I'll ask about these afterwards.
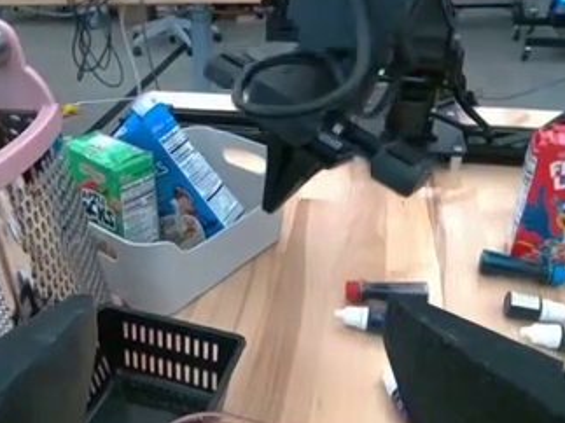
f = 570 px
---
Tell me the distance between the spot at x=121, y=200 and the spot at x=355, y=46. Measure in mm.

227

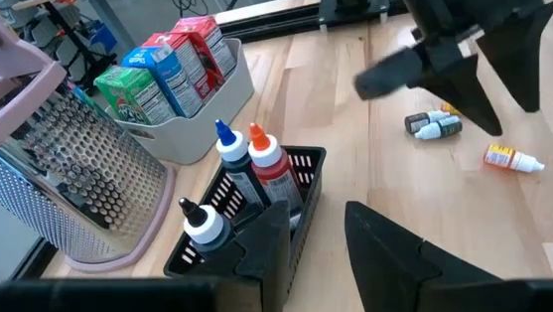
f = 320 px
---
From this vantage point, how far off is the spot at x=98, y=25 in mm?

3129

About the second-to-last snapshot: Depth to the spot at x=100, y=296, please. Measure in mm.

430

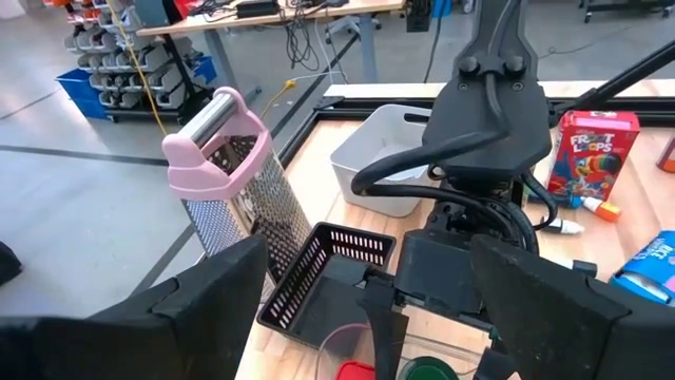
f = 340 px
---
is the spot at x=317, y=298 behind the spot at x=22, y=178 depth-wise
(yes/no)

No

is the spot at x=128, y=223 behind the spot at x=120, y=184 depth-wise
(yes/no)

No

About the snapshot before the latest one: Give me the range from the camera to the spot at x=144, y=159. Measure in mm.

407

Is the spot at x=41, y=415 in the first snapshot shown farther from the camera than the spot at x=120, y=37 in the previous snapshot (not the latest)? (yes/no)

No

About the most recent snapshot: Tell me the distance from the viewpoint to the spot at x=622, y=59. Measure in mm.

2529

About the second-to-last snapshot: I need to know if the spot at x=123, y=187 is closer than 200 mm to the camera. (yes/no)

No

